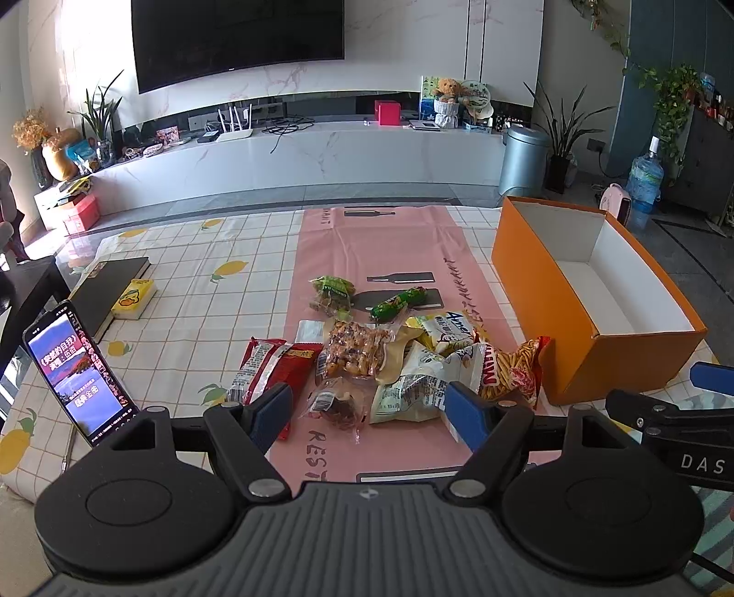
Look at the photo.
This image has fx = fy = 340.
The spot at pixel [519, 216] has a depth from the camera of 43 cm.
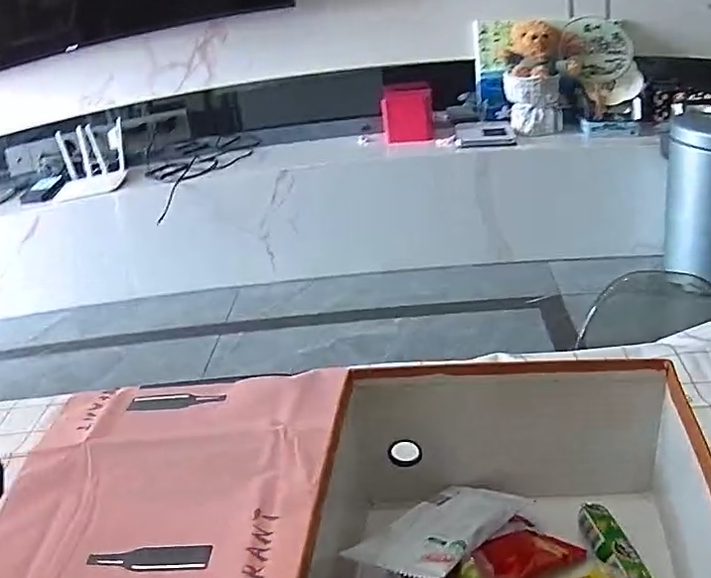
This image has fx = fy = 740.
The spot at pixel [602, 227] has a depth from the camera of 184 cm.
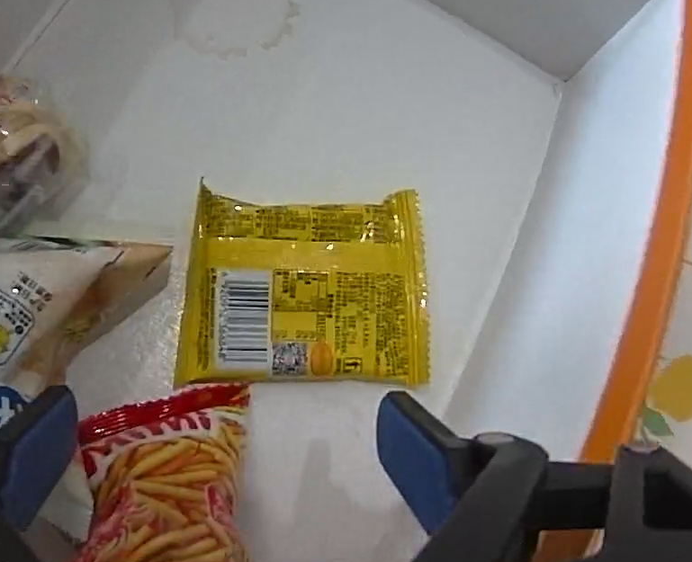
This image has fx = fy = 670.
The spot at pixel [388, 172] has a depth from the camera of 26 cm.
